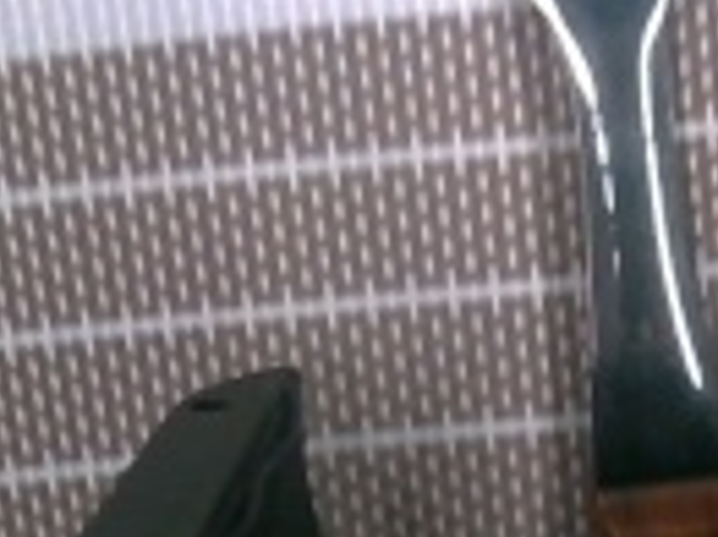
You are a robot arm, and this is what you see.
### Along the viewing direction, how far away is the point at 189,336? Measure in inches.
4.4

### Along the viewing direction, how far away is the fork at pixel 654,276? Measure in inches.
4.1

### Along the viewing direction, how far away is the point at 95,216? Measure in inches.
4.4

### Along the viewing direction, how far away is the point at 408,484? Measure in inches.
4.4

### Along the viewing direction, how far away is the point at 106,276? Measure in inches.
4.4

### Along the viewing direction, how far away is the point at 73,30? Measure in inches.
4.4

